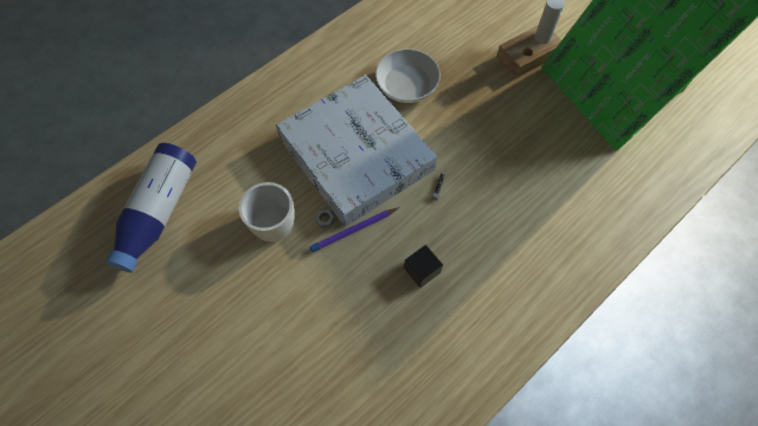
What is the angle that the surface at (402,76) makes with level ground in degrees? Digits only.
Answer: 0
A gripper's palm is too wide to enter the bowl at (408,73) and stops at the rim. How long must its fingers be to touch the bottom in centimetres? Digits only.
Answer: 1.8
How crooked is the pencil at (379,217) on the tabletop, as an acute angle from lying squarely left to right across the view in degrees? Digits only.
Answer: 28
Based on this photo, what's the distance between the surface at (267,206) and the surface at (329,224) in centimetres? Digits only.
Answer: 8.1
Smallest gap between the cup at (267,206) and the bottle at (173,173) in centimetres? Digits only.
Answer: 8.2
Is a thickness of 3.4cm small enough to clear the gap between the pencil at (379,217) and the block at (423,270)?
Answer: Yes
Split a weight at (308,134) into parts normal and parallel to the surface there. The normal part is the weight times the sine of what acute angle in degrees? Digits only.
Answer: 90
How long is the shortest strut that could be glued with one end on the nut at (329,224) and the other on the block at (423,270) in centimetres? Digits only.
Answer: 9.9
